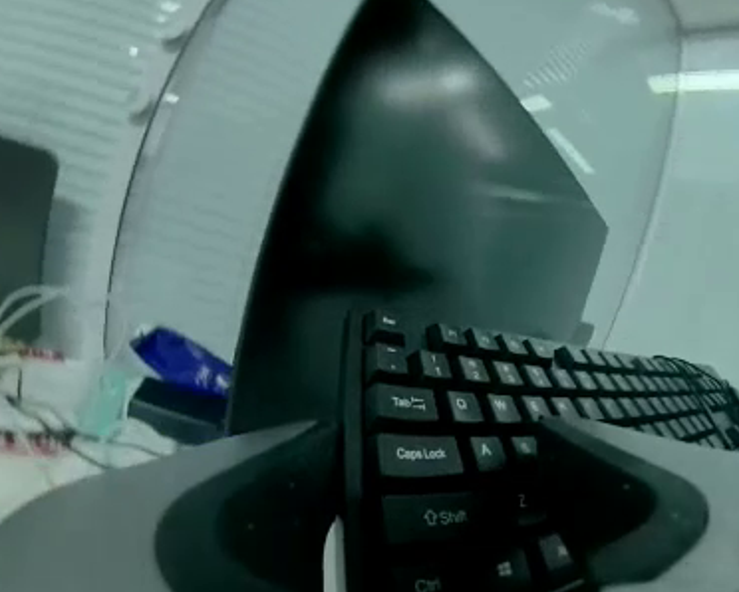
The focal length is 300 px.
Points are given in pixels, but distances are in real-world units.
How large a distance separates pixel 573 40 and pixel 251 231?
795mm

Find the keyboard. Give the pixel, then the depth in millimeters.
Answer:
(467, 503), 84 millimeters

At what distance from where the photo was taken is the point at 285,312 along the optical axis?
201 mm

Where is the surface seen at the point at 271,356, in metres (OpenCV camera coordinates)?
(-0.067, 0.041, 0.205)

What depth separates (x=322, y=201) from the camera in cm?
19.0

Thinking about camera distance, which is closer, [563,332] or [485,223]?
[485,223]

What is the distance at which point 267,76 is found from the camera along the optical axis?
0.345 metres

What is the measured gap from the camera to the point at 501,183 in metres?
0.270

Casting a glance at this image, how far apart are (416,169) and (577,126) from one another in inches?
24.53

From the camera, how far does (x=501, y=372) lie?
115 millimetres

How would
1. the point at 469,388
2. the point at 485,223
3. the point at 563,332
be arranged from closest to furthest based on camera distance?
the point at 469,388 → the point at 485,223 → the point at 563,332

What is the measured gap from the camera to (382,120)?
18.9cm

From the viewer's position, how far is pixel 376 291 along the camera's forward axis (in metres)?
0.233

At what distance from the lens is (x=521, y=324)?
37.9cm

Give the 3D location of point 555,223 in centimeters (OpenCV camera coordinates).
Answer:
(25.4, -10.1, 35.4)

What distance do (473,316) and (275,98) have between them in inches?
14.84

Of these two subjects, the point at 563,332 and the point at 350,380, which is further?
the point at 563,332

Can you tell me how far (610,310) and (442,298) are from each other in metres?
0.925
